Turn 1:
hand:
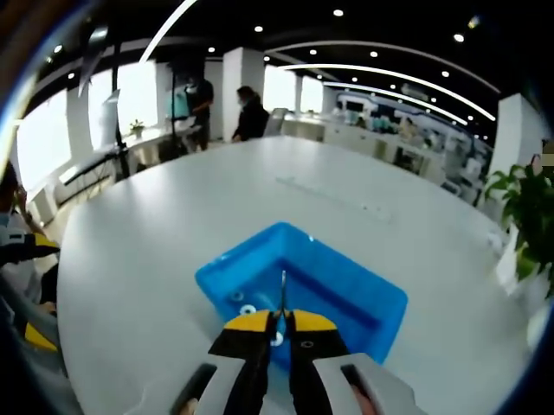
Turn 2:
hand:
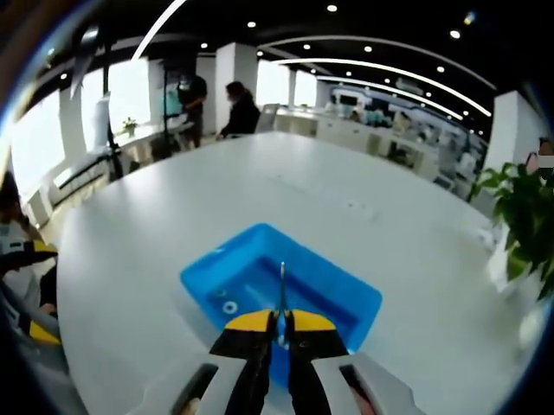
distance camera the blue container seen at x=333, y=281 0.6 ft
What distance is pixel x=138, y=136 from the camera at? 5.0 ft
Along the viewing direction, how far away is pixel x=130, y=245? 0.8 ft
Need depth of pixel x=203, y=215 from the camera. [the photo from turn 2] 1.1 ft
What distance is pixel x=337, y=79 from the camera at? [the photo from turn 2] 14.0 ft
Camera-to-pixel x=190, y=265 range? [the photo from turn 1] 0.7 ft
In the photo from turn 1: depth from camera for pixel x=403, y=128 11.6 ft
